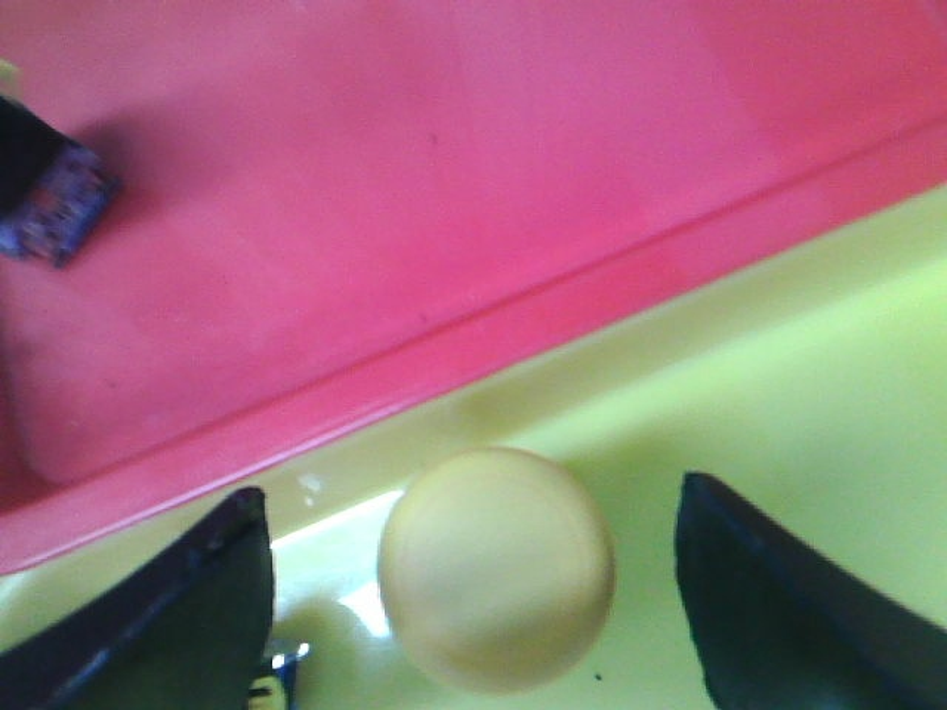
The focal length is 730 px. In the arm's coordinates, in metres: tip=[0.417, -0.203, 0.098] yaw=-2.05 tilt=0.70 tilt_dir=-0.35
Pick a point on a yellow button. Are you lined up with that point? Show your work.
Yellow button: pixel (496, 568)
Where the gripper would land if it went straight down: (487, 538)
Gap right in the picture: about 0.001 m
Gap up in the picture: about -0.004 m
Picture right, in the arm's axes = (cos(yaw), sin(yaw)) = (cos(-2.05), sin(-2.05)) = (-0.461, -0.887)
Picture up, in the arm's axes = (-sin(yaw), cos(yaw)) = (0.887, -0.461)
Move = gap right * picture right + gap up * picture up = 0.001 * (-0.461, -0.887) + (-0.004) * (0.887, -0.461) = (-0.004, 0.001) m
New position = tip + move = (0.417, -0.203) + (-0.004, 0.001) = (0.413, -0.202) m
Length of the move = sqrt((-0.004)^2 + 0.001^2) = 0.004 m
Lined up (within 0.02 m)? 0.004 < 0.02, so yes
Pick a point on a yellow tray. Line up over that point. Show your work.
Yellow tray: pixel (799, 385)
Where the gripper would land if it went straight down: (487, 538)
Gap right in the picture: about 0.075 m
Gap up in the picture: about 0.042 m
Picture right, in the arm's axes = (cos(yaw), sin(yaw)) = (cos(-2.05), sin(-2.05)) = (-0.461, -0.887)
Picture up, in the arm's axes = (-sin(yaw), cos(yaw)) = (0.887, -0.461)
Move = gap right * picture right + gap up * picture up = 0.075 * (-0.461, -0.887) + 0.042 * (0.887, -0.461) = (0.003, -0.086) m
New position = tip + move = (0.417, -0.203) + (0.003, -0.086) = (0.420, -0.289) m
Length of the move = sqrt(0.003^2 + (-0.086)^2) = 0.086 m
Lined up already (within 0.02 m)? 0.086 >= 0.02, so no
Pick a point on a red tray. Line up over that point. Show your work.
Red tray: pixel (372, 194)
Where the gripper would land if it went straight down: (487, 538)
Gap right in the picture: about -0.040 m
Gap up in the picture: about 0.104 m
Picture right, in the arm's axes = (cos(yaw), sin(yaw)) = (cos(-2.05), sin(-2.05)) = (-0.461, -0.887)
Picture up, in the arm's axes = (-sin(yaw), cos(yaw)) = (0.887, -0.461)
Move = gap right * picture right + gap up * picture up = -0.040 * (-0.461, -0.887) + 0.104 * (0.887, -0.461) = (0.111, -0.012) m
New position = tip + move = (0.417, -0.203) + (0.111, -0.012) = (0.528, -0.215) m
Length of the move = sqrt(0.111^2 + (-0.012)^2) = 0.112 m
Lined up already (within 0.02 m)? 0.112 >= 0.02, so no
